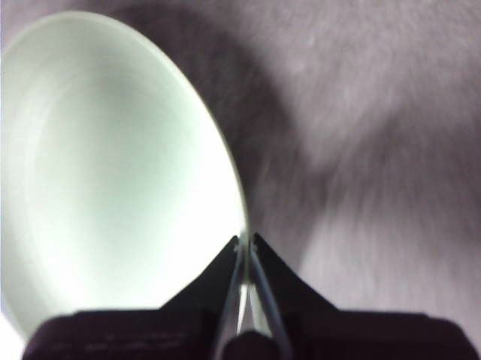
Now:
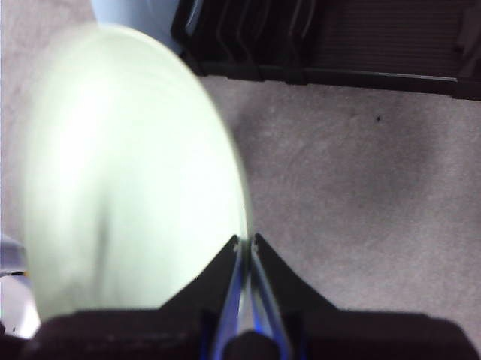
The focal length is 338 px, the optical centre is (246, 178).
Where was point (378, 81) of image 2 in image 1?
out of view
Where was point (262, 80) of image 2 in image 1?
out of view
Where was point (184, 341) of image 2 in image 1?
on the gripper
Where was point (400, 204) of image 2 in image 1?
out of view
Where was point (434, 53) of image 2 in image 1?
out of view
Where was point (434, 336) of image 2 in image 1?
on the gripper
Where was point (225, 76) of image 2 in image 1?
out of view
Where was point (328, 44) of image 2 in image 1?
out of view
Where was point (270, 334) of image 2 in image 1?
on the gripper
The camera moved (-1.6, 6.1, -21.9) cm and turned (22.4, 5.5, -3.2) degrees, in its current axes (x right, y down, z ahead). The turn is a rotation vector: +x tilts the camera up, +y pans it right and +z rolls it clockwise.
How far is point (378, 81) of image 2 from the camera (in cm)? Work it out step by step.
Same point in image 1: out of view, so can't triangulate
Depth ~ 31.6 cm
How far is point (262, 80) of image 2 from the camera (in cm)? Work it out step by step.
Same point in image 1: out of view, so can't triangulate
Depth ~ 38.2 cm
